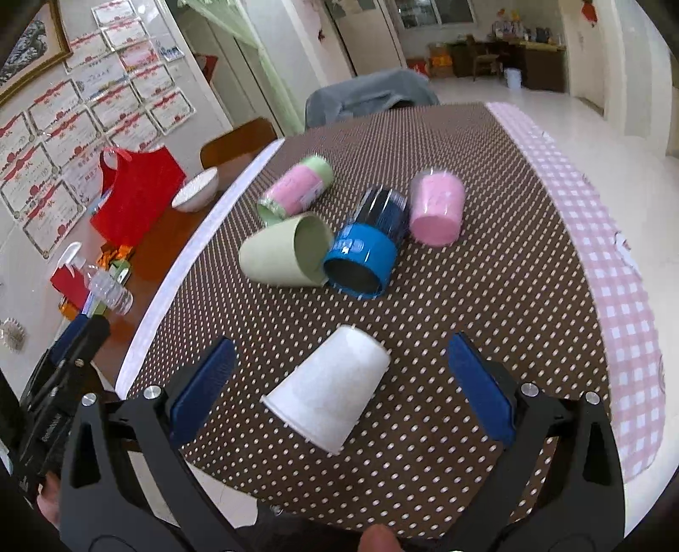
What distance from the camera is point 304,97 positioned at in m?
2.01

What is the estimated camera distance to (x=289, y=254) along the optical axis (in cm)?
25.2

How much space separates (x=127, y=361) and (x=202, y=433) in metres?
0.27

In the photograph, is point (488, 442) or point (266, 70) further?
point (266, 70)

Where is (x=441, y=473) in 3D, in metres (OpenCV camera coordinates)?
(0.075, 0.158, 0.138)

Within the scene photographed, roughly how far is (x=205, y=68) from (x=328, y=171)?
2.28m

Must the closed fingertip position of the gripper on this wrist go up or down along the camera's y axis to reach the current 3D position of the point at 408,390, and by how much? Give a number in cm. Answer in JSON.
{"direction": "down", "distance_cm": 7.0}

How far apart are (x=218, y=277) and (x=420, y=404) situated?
345 mm

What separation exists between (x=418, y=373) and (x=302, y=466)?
131mm

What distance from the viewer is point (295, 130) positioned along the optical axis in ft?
7.25

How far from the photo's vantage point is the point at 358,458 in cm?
16.7

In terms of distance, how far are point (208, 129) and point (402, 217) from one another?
148.2cm

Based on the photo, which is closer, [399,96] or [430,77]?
[399,96]

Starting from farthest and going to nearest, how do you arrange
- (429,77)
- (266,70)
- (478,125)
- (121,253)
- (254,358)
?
(429,77) → (266,70) → (121,253) → (478,125) → (254,358)

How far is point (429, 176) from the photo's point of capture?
0.888 ft

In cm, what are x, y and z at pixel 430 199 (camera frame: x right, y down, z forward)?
(9.3, -6.5, 25.6)

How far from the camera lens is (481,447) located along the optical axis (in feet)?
0.46

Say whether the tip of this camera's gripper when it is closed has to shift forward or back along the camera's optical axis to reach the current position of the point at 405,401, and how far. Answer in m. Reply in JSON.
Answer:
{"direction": "forward", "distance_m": 0.061}

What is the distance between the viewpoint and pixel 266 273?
0.925 ft

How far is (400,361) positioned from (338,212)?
24.5 centimetres

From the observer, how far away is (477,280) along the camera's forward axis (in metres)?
0.24

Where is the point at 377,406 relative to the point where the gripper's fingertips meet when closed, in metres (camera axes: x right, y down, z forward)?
(0.029, 0.084, 0.066)

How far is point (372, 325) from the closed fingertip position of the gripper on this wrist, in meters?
0.13

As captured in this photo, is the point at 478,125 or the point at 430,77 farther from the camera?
the point at 430,77

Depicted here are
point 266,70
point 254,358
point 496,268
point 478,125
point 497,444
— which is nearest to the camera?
point 497,444

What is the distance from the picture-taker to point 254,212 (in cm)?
48.4

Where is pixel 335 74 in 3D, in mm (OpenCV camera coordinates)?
(-64, -1929, 2184)
